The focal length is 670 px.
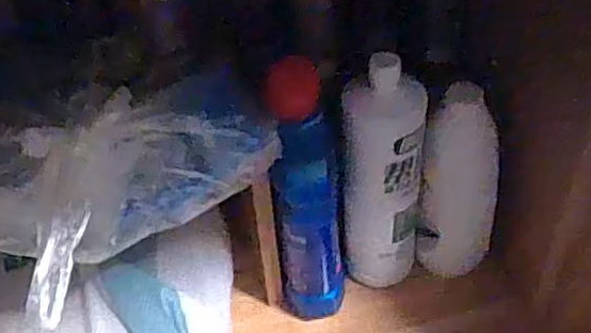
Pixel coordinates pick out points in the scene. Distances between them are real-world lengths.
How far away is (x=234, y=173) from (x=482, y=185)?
0.273 m

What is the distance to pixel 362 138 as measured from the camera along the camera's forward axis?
581 mm

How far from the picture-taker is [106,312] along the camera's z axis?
0.601m

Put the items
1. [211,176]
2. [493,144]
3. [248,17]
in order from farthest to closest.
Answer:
[493,144] > [248,17] > [211,176]

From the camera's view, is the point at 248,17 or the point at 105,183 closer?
the point at 105,183

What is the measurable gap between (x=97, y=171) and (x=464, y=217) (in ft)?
1.254

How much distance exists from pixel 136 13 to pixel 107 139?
136mm

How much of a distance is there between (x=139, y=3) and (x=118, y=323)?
27.5 centimetres

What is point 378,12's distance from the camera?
558mm

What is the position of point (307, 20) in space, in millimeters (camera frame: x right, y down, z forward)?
(10, -121, 563)

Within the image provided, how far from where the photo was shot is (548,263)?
620mm

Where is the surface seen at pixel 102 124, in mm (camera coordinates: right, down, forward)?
(-128, -28, 451)

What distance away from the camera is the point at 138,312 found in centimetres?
59.7

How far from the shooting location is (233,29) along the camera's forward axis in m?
0.562

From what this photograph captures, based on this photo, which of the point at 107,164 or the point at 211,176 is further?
the point at 211,176

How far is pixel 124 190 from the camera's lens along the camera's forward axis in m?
0.476

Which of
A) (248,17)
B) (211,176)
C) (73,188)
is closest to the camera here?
(73,188)

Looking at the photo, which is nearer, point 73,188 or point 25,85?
point 73,188

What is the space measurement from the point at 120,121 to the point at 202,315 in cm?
22.3

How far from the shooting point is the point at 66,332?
59.9 centimetres

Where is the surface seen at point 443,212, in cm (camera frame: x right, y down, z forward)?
(15.2, 4.8, 68.9)

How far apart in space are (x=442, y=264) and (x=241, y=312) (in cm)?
21.9

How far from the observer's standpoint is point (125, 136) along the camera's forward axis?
0.459 m
